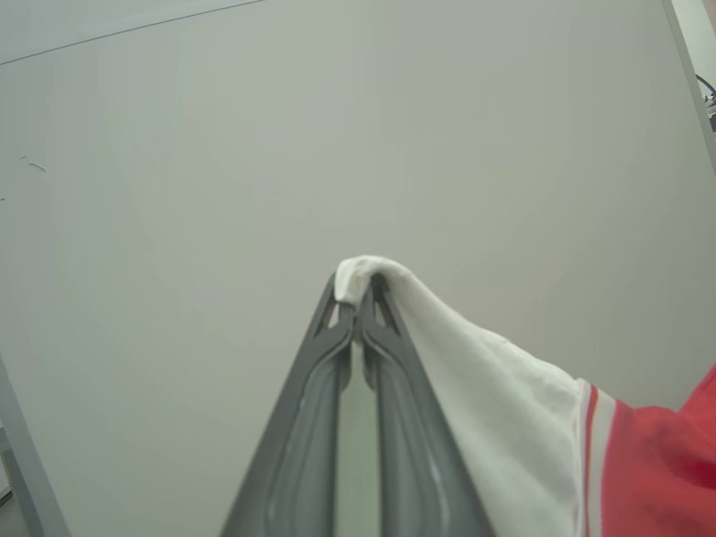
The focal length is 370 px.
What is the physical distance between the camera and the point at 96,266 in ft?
1.56

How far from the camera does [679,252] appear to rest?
0.61 m

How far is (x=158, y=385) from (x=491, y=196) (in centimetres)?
55.4

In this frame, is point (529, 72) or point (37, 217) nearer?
point (37, 217)

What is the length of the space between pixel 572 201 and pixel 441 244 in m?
0.23

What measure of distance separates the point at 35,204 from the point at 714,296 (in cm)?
106.2

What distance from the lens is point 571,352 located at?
22.63 inches

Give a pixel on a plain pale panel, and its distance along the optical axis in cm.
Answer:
[312, 149], 51.9 cm

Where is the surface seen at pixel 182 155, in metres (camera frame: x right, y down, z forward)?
(-0.246, -0.160, 0.492)

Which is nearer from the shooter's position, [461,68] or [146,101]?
[146,101]

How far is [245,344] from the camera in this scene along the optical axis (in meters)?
0.50

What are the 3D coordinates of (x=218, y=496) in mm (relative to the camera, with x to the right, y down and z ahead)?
(-192, 315, 497)

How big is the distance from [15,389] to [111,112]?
1.322 ft

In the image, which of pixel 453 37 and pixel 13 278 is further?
pixel 453 37

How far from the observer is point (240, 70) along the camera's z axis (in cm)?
50.4

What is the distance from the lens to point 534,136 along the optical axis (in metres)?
0.57

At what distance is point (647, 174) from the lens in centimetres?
59.7

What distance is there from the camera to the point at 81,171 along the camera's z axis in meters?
0.47
